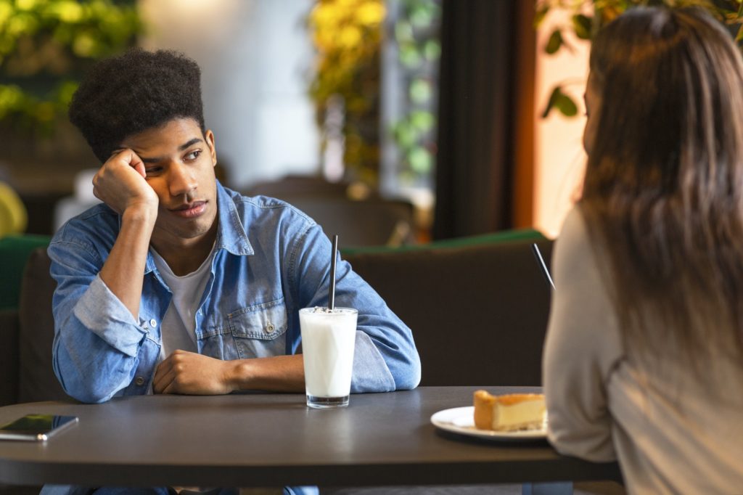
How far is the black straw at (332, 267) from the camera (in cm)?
279.3
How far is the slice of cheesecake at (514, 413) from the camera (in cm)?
255.3
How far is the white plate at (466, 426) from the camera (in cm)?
253.6
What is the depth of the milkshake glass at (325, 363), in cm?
272.4
